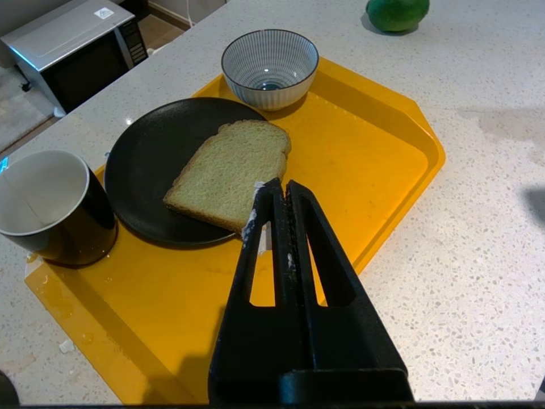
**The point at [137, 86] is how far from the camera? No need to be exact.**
20 inches

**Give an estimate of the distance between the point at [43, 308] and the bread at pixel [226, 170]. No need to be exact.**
9 inches

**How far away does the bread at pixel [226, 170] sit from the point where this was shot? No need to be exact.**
15 inches

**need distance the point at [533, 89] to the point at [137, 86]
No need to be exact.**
21 inches

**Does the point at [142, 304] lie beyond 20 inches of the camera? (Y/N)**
N

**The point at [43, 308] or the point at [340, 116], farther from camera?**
the point at [340, 116]

